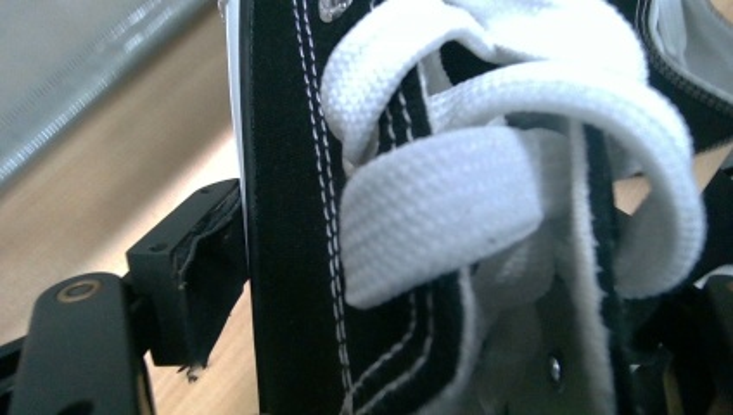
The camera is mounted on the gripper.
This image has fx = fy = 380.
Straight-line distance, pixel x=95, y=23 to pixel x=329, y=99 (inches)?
The distance is about 8.4 in.

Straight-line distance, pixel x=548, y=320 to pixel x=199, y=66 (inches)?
The distance is about 8.5 in.

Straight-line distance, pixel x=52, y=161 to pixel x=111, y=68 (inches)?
The distance is about 2.3 in.

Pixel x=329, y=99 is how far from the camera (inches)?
2.6 in from the camera.

